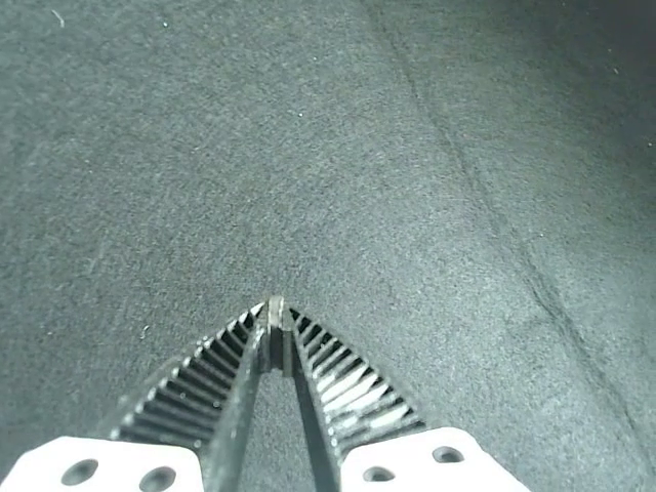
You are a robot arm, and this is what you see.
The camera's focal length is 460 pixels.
How far away does the spot at pixel (601, 466) sit from the point where this was shot?
181 mm
How far from the camera would you say the spot at pixel (209, 379) is?
98 mm
Range to the spot at pixel (48, 77)?
183 mm
What distance is the spot at pixel (138, 267) from the camera at?
164 mm
Report the point-to-point distance between the spot at pixel (209, 379) and the spot at pixel (48, 77).
151 mm
Estimate how far the spot at pixel (270, 287) lies from the spot at pixel (86, 281) in the physical scene.
62 mm
What's the camera's distance to the spot at pixel (86, 281)?
157 mm
